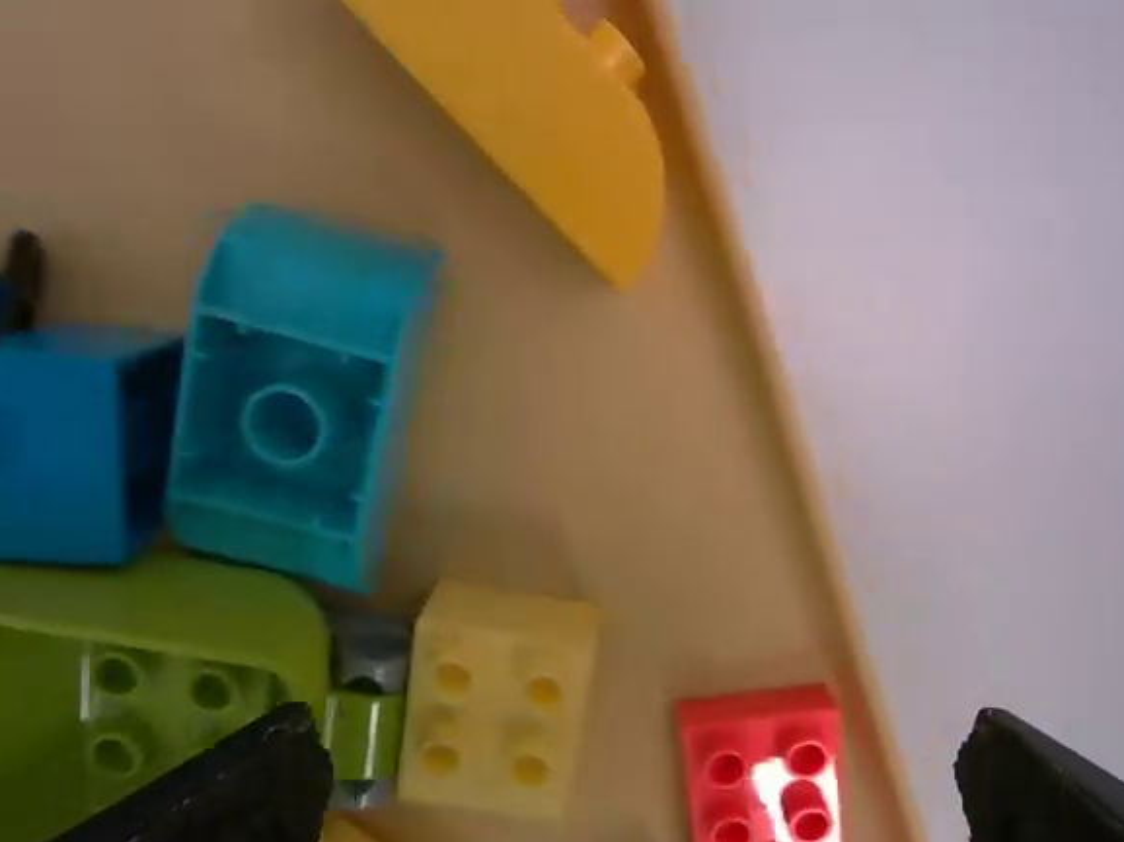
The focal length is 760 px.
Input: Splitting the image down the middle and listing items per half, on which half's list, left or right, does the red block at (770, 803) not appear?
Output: left
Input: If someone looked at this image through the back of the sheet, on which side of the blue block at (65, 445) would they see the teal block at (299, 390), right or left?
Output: left
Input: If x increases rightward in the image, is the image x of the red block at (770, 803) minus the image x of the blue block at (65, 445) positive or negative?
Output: positive
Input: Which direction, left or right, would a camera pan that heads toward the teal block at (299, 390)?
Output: left
